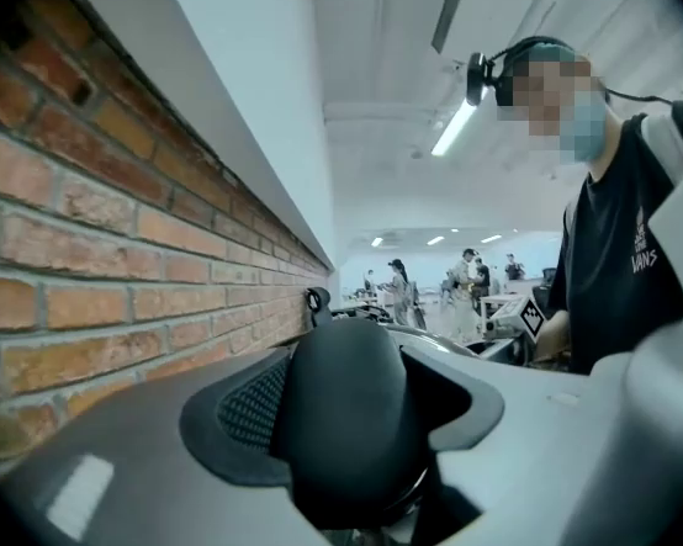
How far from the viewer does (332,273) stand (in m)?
2.859

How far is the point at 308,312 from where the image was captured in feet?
4.422

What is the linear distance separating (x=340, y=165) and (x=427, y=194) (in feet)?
4.717

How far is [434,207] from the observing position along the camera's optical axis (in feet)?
8.733

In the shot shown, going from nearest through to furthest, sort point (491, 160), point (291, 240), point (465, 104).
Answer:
point (291, 240)
point (465, 104)
point (491, 160)

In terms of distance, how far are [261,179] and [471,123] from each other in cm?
272.2

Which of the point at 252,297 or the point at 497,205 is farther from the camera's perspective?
the point at 497,205

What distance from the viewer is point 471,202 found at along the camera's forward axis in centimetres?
258.4

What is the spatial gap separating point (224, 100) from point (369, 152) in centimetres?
257.1

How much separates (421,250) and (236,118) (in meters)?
5.360

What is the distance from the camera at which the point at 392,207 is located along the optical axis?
8.951ft

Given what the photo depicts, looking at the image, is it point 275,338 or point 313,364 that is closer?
point 313,364

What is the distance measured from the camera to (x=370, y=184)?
273.6cm

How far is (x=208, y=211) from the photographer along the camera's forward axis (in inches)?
13.28

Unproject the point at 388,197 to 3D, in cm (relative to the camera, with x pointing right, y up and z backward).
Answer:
(74.6, 117.2, -272.2)

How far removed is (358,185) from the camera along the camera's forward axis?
2758mm

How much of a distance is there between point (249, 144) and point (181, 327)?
349mm

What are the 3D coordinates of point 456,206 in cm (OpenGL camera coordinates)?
(187.5, 105.5, -262.1)

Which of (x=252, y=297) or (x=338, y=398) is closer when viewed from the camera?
(x=338, y=398)

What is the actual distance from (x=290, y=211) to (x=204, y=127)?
40.2cm

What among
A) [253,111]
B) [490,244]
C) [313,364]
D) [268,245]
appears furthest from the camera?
[490,244]

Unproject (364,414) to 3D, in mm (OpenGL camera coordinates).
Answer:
(10, -62, -71)

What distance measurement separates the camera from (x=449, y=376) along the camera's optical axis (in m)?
0.070
